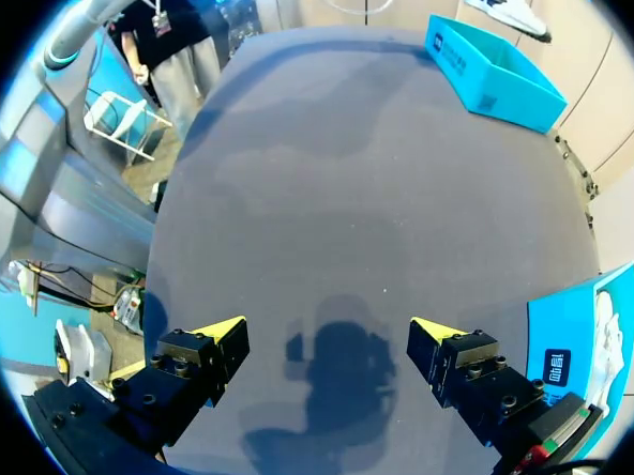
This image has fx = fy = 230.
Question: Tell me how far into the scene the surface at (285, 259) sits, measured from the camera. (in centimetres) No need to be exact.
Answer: Roughly 30 cm

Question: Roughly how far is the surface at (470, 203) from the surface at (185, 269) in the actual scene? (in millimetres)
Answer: Roughly 464 mm

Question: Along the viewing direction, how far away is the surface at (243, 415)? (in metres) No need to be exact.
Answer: Roughly 0.23 m

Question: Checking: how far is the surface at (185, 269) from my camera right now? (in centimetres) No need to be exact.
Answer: Roughly 31 cm

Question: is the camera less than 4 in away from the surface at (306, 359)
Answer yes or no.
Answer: No

